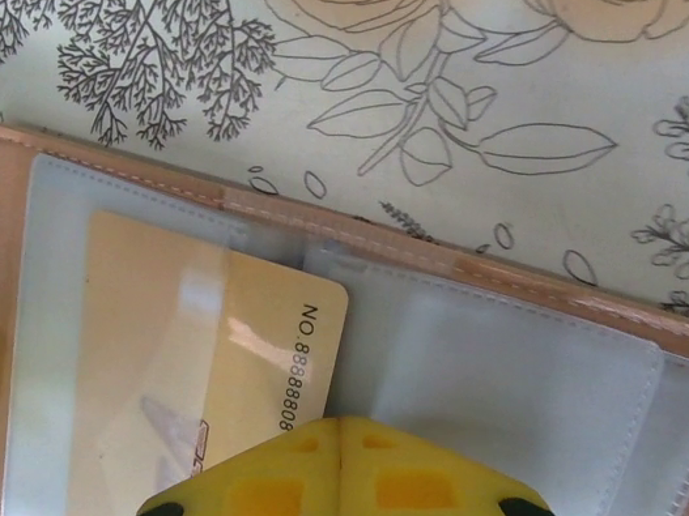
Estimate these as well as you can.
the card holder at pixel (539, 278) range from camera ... 8.6 centimetres.
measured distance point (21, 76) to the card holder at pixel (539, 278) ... 11.3 centimetres.
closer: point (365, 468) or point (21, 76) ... Point (365, 468).
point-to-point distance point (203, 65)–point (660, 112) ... 7.8 centimetres.
